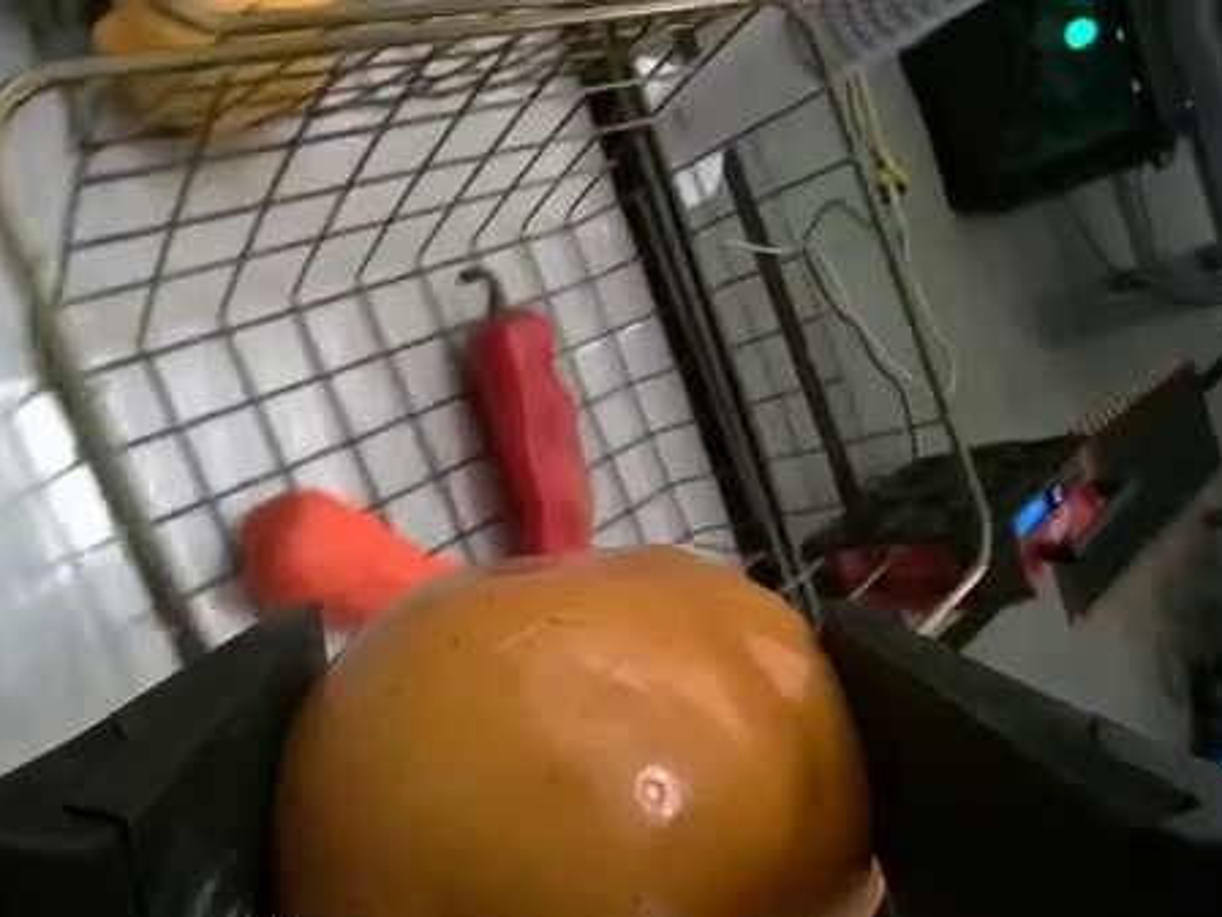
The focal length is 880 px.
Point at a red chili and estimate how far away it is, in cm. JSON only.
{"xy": [532, 412], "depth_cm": 34.0}
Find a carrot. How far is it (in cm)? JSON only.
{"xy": [333, 561], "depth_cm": 28.1}
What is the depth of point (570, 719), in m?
0.08
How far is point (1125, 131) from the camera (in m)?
2.13
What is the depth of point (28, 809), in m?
0.06
